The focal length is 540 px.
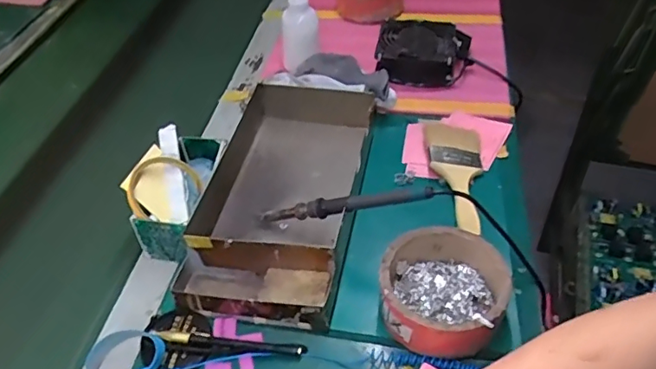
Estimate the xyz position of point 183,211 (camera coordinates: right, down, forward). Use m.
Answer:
(-0.165, 0.031, 0.619)

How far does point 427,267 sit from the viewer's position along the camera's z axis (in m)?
0.585

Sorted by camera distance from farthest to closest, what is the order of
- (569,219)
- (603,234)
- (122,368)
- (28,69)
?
1. (569,219)
2. (603,234)
3. (28,69)
4. (122,368)

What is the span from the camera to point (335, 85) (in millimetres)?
744

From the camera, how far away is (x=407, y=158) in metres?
0.719

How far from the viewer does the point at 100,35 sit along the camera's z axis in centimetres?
98.7

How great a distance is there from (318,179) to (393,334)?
0.220 metres

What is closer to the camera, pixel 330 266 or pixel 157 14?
pixel 330 266

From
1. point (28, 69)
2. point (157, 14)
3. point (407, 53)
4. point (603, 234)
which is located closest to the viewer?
point (407, 53)

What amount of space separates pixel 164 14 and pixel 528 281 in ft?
2.671

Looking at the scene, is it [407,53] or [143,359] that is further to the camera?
[407,53]

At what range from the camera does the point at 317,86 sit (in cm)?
75.1

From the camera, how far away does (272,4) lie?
3.365 ft

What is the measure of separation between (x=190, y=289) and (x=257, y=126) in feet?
0.885

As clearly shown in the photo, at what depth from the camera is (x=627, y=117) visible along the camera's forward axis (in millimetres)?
1062

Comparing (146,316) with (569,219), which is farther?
(569,219)

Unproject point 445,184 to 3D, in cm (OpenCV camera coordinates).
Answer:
(14.6, -0.1, 67.8)

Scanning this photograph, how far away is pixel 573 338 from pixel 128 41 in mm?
867

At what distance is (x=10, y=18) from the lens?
1.307 meters

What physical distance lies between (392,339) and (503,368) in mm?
156

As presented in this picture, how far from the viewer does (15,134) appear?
763 mm

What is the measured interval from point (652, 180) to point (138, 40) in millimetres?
1079

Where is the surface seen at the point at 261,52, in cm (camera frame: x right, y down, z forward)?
(-11.0, -22.0, 90.7)
